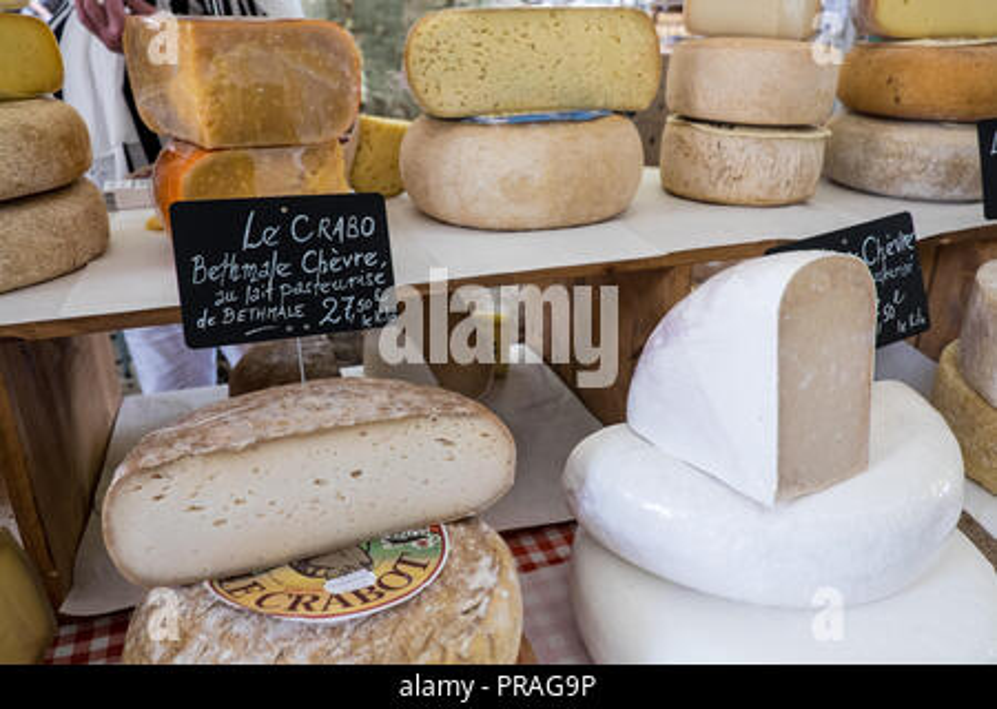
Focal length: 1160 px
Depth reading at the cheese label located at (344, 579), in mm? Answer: About 858 mm.
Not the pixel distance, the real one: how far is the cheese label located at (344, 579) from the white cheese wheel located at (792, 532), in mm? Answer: About 326 mm.
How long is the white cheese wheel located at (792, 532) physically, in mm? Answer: About 278 mm.
